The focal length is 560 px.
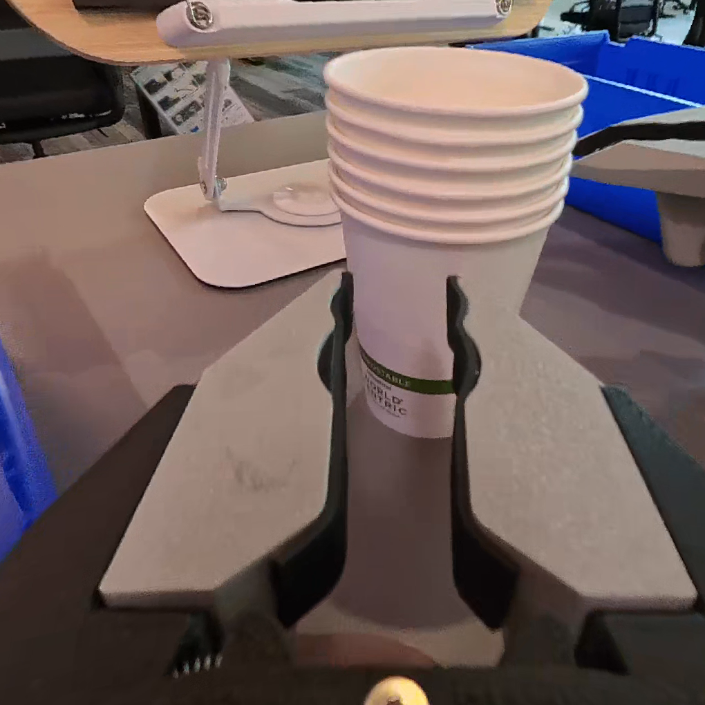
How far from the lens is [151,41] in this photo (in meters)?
0.269

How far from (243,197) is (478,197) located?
12.38 inches

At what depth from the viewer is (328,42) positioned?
303 millimetres

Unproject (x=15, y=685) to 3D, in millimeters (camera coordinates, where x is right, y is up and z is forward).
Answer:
(-33, -33, 60)

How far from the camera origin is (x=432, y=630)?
0.624 feet

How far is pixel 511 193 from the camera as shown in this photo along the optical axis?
0.553 feet

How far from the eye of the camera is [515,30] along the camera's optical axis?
36.2 centimetres

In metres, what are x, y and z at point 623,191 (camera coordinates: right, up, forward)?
(0.208, 0.124, 0.401)

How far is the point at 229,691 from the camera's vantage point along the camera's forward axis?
0.054m

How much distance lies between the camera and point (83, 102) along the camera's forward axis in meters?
1.721

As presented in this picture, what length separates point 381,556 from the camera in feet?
0.694

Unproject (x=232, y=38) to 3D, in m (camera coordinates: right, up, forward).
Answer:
(-0.057, 0.155, 0.272)

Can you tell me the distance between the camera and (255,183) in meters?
0.472
